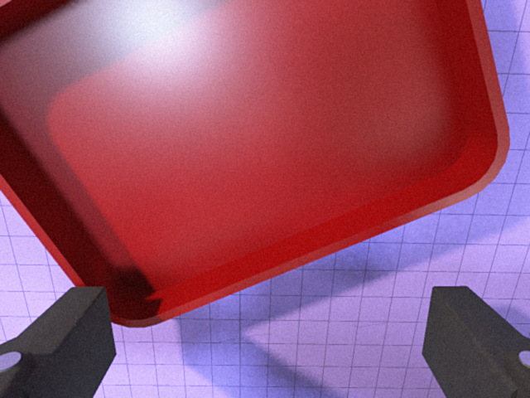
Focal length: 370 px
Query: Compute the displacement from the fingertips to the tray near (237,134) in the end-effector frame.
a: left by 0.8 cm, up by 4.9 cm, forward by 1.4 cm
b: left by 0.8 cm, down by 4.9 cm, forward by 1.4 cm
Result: a
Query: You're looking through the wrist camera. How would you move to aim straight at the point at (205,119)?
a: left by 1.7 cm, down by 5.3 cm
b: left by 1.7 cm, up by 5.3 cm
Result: b
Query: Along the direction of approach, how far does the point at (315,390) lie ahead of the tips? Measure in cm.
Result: 2.2 cm
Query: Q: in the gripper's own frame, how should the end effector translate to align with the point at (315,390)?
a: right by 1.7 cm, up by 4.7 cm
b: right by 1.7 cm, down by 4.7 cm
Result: b
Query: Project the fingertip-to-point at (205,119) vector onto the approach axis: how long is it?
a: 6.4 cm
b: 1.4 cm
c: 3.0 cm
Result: b
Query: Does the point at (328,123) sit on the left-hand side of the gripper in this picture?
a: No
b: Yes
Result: a
